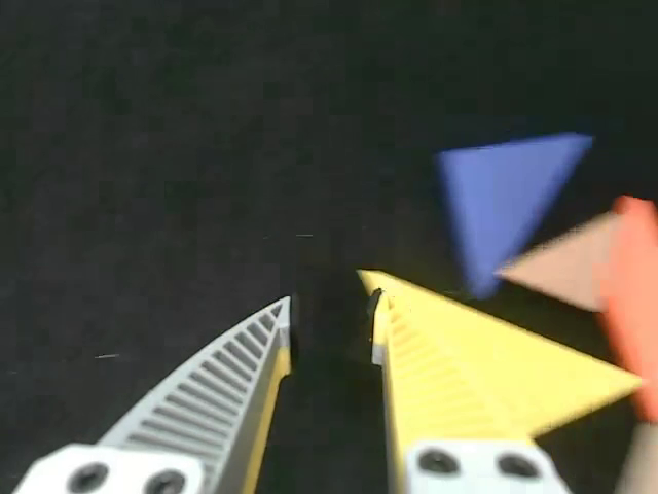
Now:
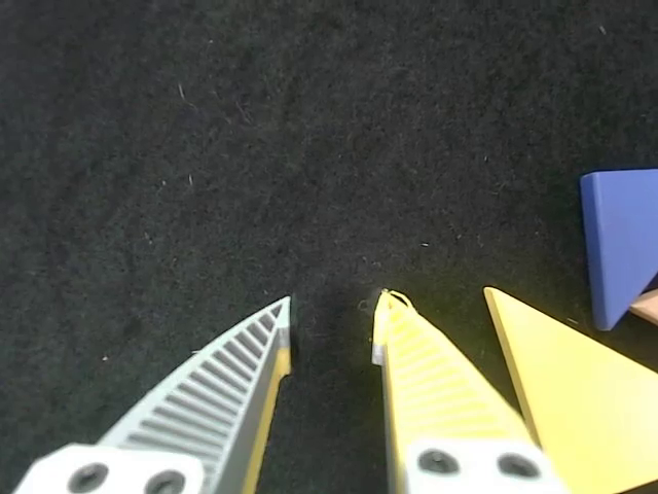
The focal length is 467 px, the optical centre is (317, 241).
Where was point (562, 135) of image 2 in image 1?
[430, 122]
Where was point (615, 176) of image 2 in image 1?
[476, 156]
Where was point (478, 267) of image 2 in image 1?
[362, 249]
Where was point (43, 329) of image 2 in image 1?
out of view
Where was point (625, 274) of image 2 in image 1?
[491, 244]
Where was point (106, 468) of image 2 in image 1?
on the gripper
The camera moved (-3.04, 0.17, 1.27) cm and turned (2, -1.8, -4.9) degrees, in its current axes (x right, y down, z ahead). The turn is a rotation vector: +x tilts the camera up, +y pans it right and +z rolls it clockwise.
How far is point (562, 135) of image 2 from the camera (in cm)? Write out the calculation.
In image 1: (430, 122)
Lens distortion: small
Corrected for the turn = (430, 122) rotated by (-2, 1.8, 4.9) degrees = (454, 149)
Disparity in x = 454 - 562 = -108 px
Pixels from centre = 454 - 317 = 137 px
Depth = (focal length × move right - pixels from centre × move ahead) / disparity = (467 × (-3.04) - 137 × 1.27) / (-108) = (-1419.68 - 173.99) / (-108) = -1593.67 / (-108) = 14.8 cm
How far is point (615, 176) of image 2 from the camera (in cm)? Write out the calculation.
In image 1: (476, 156)
Lens distortion: small
Corrected for the turn = (476, 156) rotated by (-2, 1.8, 4.9) degrees = (498, 186)
Disparity in x = 498 - 615 = -117 px
Pixels from centre = 498 - 317 = 181 px
Depth = (focal length × move right - pixels from centre × move ahead) / disparity = (467 × (-3.04) - 181 × 1.27) / (-117) = (-1419.68 - 229.87) / (-117) = -1649.55 / (-117) = 14.1 cm
